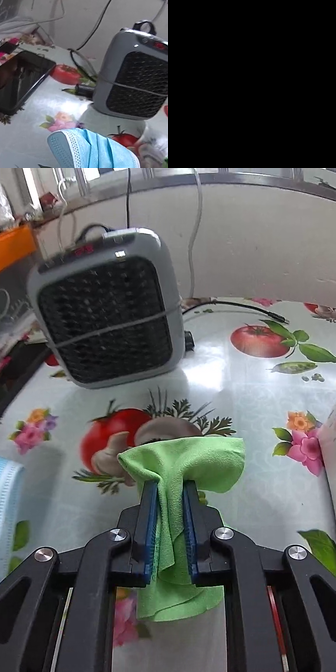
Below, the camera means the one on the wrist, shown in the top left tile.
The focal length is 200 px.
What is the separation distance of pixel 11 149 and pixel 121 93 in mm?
160

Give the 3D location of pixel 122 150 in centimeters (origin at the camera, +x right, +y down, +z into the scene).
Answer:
(2.9, 4.9, 13.8)

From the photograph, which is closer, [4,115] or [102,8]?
[4,115]

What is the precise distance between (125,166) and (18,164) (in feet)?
0.38

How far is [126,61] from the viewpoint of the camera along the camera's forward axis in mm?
243

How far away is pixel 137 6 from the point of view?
0.52m

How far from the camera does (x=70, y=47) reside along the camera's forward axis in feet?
2.03

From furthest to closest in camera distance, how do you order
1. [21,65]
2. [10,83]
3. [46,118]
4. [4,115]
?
[21,65]
[10,83]
[46,118]
[4,115]

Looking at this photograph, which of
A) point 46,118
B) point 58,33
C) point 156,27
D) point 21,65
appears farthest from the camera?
point 58,33

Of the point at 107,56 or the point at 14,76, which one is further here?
the point at 14,76

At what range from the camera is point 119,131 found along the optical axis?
276mm

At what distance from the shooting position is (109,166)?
0.12m

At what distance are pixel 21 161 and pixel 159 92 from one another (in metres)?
0.21

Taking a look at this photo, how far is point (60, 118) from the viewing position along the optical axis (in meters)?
0.26

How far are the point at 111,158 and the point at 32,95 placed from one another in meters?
0.18

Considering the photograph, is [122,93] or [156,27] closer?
[122,93]

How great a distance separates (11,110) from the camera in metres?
0.23

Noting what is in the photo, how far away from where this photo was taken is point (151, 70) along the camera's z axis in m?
0.25

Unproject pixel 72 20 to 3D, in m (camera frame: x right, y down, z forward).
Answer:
(-0.032, -0.196, 0.578)

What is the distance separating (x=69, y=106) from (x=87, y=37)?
357 millimetres

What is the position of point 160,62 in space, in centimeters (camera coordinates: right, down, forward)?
(10.2, -3.3, 24.9)

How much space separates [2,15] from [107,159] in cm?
48.9

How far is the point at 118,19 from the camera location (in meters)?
0.55
